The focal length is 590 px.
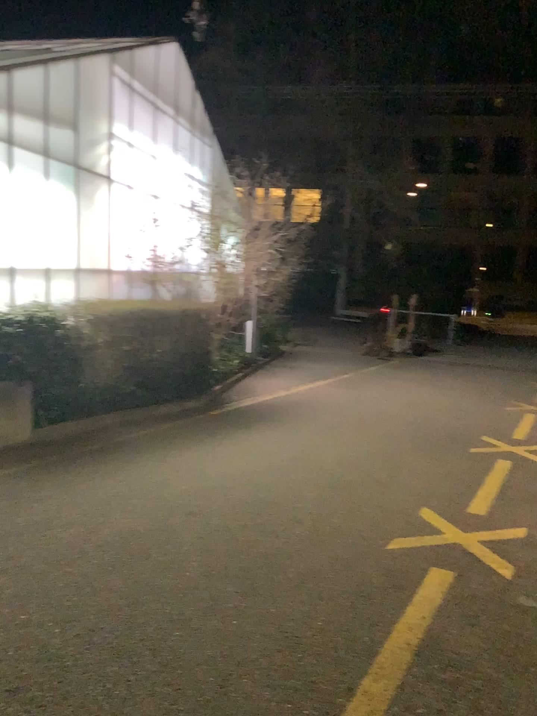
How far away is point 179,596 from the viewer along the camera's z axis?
3.33 metres

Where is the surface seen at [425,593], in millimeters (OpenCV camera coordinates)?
(914, 1407, 3441)

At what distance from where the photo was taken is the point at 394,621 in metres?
3.14

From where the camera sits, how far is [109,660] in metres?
2.73

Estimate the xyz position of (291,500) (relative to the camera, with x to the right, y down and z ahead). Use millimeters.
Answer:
(191, 1226, 4836)

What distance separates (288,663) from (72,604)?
1217mm

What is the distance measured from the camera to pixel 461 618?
10.5 ft

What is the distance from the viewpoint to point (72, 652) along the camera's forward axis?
2.78m

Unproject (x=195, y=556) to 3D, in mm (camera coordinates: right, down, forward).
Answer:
(-462, 1331, 3828)

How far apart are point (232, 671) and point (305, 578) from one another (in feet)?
3.15

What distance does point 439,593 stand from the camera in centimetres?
345

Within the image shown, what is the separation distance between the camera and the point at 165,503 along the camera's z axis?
15.4ft

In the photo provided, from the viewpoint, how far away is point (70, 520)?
14.0 feet

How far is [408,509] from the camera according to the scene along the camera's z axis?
15.3ft
